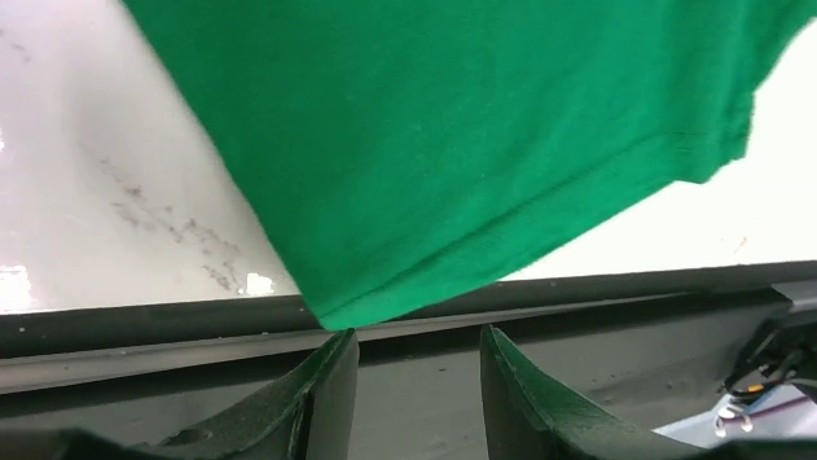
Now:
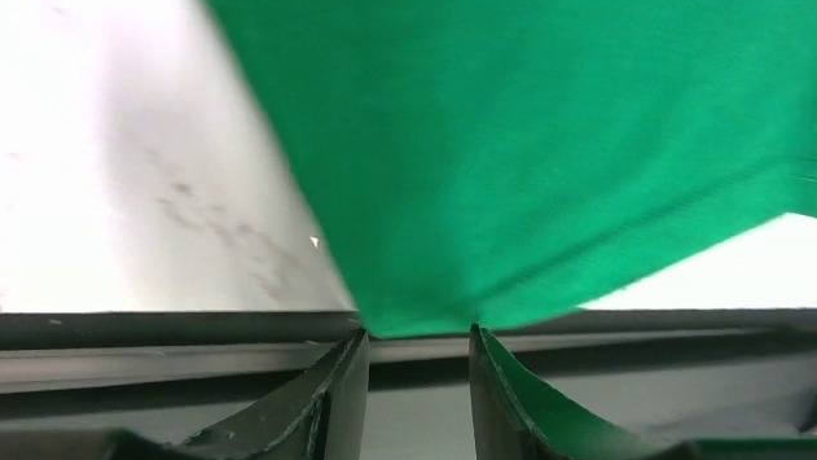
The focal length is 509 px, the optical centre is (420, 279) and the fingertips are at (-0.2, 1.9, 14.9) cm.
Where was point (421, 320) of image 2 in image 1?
[362, 299]
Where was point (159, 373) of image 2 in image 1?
[121, 370]
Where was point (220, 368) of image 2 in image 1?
[181, 362]
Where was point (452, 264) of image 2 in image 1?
[379, 245]
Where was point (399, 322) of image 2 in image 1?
[342, 302]
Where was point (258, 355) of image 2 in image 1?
[217, 348]
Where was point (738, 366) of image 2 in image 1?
[661, 328]
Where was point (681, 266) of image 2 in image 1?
[590, 235]
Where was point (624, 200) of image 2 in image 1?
[525, 177]
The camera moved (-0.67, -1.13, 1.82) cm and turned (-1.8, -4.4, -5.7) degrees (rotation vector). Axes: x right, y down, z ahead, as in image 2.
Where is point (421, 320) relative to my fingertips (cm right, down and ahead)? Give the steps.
Match in image 1: (362, 299)
Lens distortion: small
Without the rotation = (362, 299) rotated by (1.8, 4.4, 5.7) degrees = (400, 279)
Disparity in y = 279 - 320 = -41 px
Pixels from centre = 279 - 279 = 0 px
Depth = (focal length * move down - pixels from centre * move ahead) / disparity = (509 * (-1.13) - 0 * 1.82) / (-41) = (-575.17 - 0) / (-41) = -575.17 / (-41) = 14.0 cm
Right of the camera = (x - centre x) * depth / focal length = (421 - 420) * 14.0 / 509 = 0.0 cm
Down from the camera = (y - centre y) * depth / focal length = (320 - 279) * 14.0 / 509 = 1.1 cm
From the fingertips = (right, down, depth) - fingertips = (0.0, 1.1, 14.0) - (-0.2, 1.9, 14.9) = (0.2, -0.8, -0.9) cm
Between the fingers? maybe
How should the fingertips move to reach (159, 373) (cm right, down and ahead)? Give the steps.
Match in image 1: (121, 370)
Lens distortion: small
Without the rotation = (121, 370) rotated by (1.8, 4.4, 5.7) degrees = (166, 323)
Disparity in y = 323 - 373 = -50 px
Pixels from centre = 323 - 279 = 44 px
Depth = (focal length * move down - pixels from centre * move ahead) / disparity = (509 * (-1.13) - 44 * 1.82) / (-50) = (-575.17 - 80.08) / (-50) = -655.25 / (-50) = 13.1 cm
Right of the camera = (x - centre x) * depth / focal length = (159 - 420) * 13.1 / 509 = -6.7 cm
Down from the camera = (y - centre y) * depth / focal length = (373 - 279) * 13.1 / 509 = 2.4 cm
From the fingertips = (right, down, depth) - fingertips = (-6.7, 2.4, 13.1) - (-0.2, 1.9, 14.9) = (-6.5, 0.5, -1.8) cm
Between the fingers? no
